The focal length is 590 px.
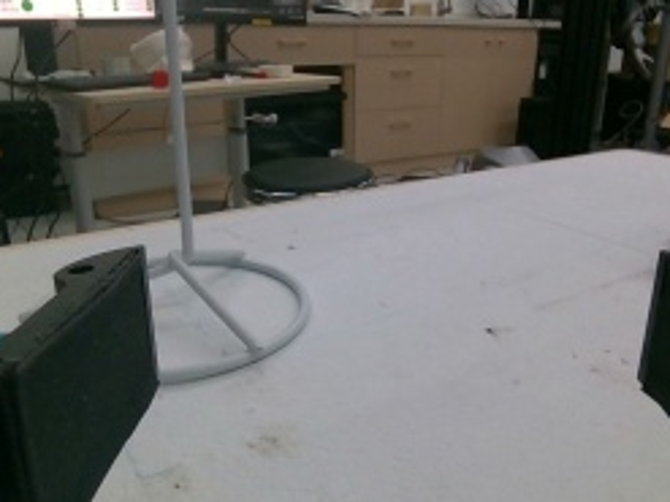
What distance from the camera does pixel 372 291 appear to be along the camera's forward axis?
1.071 feet

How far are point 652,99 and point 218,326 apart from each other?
352.7cm

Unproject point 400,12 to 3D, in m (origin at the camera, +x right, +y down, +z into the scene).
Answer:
(0.352, -1.288, 3.164)

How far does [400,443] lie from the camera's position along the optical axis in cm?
20.7

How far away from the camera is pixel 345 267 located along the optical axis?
1.183 ft

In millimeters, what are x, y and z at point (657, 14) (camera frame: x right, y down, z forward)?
(1782, -1303, 3209)

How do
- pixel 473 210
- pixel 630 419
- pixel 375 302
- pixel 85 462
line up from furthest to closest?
pixel 473 210, pixel 375 302, pixel 630 419, pixel 85 462

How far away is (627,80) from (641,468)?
371.3 centimetres

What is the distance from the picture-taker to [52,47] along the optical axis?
5.354 ft

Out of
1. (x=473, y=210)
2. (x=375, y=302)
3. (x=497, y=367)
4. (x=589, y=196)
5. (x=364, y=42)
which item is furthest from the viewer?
(x=364, y=42)

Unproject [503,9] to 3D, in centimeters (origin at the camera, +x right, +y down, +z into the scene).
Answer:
(100.6, -144.4, 349.7)

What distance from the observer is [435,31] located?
3.039 m

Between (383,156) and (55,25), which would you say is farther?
(383,156)

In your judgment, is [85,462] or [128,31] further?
[128,31]

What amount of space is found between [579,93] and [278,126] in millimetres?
1665

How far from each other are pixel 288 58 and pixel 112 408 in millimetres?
2767

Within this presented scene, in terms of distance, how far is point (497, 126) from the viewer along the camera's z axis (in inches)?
137.68

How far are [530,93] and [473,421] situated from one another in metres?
3.625

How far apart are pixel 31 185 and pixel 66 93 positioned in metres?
1.289

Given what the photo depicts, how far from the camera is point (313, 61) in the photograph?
9.066 ft

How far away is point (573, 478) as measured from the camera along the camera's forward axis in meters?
0.190

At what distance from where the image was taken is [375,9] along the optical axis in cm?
314.2

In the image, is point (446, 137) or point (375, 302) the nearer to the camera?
point (375, 302)
